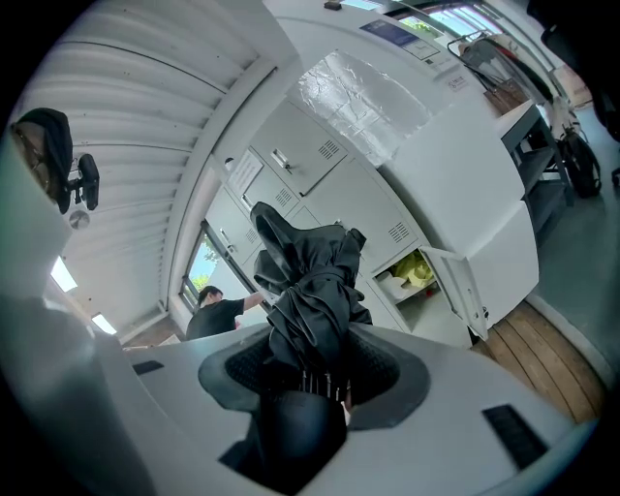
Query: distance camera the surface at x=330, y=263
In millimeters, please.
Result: 121 millimeters
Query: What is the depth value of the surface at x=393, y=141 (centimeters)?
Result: 51.7 centimeters
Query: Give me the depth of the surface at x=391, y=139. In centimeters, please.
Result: 51.8 centimeters
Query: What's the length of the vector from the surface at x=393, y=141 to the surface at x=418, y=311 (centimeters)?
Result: 94.2 centimeters
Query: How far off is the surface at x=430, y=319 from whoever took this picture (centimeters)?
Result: 63.7 centimeters
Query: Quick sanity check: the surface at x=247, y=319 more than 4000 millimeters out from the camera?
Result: no
